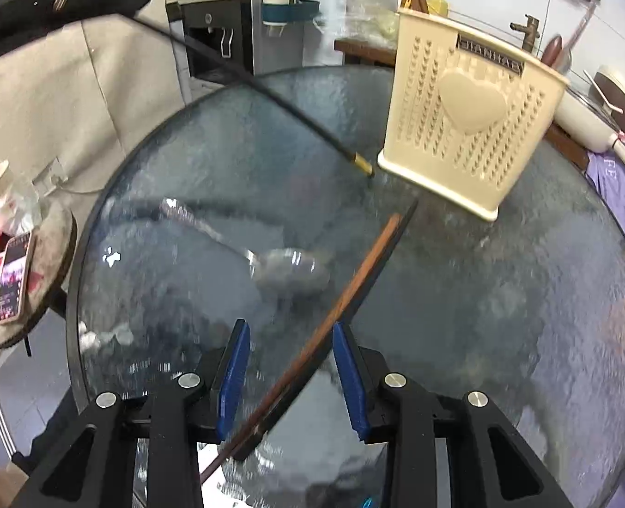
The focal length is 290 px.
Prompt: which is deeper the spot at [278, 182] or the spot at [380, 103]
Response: the spot at [380, 103]

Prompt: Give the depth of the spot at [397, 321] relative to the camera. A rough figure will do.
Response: 0.18 m

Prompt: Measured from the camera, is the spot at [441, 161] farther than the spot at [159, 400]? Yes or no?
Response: yes

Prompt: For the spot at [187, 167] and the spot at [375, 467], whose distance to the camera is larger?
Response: the spot at [187, 167]

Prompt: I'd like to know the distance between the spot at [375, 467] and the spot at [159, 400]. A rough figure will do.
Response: 0.12 m

